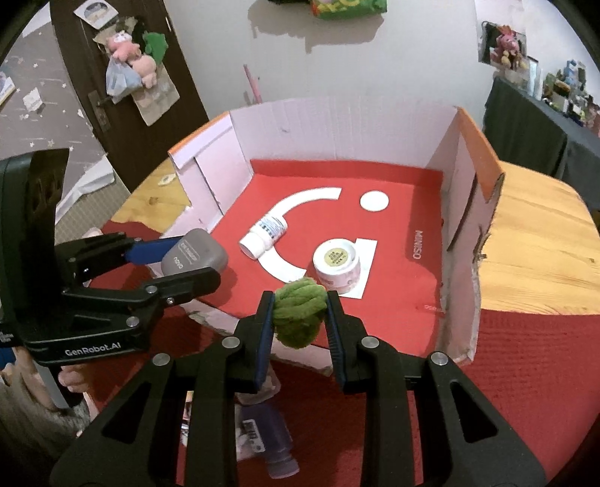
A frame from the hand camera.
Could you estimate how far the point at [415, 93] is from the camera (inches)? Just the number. 34.7
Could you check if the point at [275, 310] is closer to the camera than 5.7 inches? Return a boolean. True
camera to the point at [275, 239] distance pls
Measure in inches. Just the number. 9.0
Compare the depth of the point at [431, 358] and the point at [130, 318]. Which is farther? point at [130, 318]
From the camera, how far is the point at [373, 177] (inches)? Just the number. 10.3
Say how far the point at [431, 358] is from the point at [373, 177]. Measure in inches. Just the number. 9.2
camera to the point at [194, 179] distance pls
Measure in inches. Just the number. 9.6
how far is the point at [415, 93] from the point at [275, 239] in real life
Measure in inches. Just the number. 45.4
